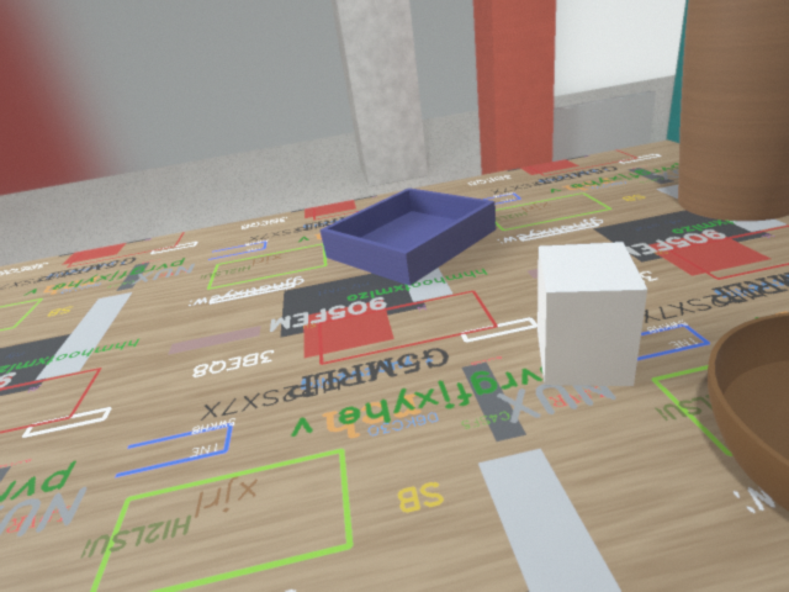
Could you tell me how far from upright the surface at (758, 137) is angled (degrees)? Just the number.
6
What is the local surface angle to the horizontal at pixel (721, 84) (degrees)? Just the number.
85
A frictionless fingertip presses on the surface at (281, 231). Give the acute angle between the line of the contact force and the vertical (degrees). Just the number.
0
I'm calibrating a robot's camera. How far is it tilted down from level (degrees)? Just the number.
30
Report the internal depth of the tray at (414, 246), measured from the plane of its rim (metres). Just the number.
0.015
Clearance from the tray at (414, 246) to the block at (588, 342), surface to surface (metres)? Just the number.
0.073
